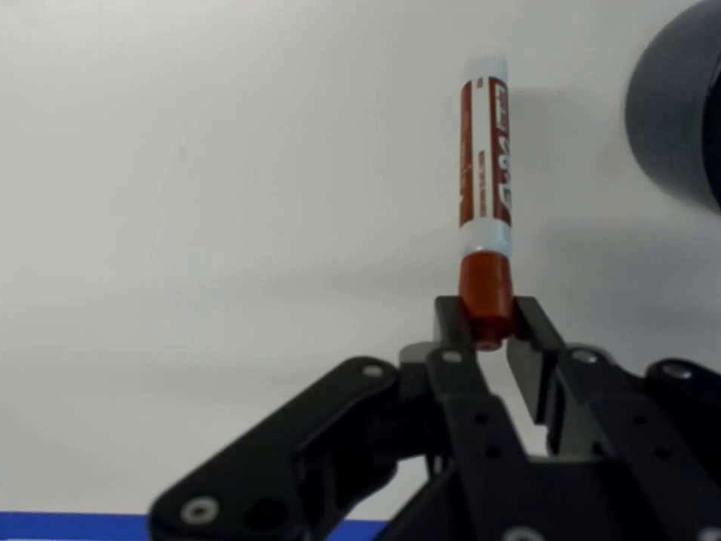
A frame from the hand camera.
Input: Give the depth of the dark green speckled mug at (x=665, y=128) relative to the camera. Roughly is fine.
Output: Approximately 21 centimetres.
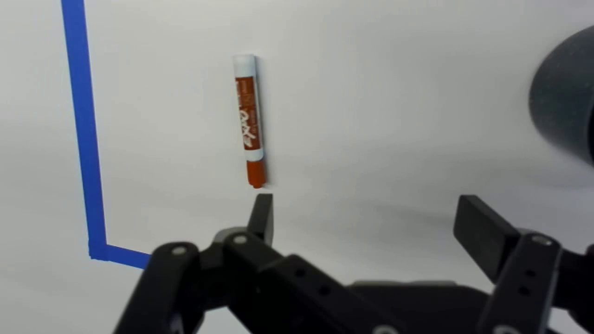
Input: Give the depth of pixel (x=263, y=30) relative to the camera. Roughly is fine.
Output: Approximately 29 centimetres.
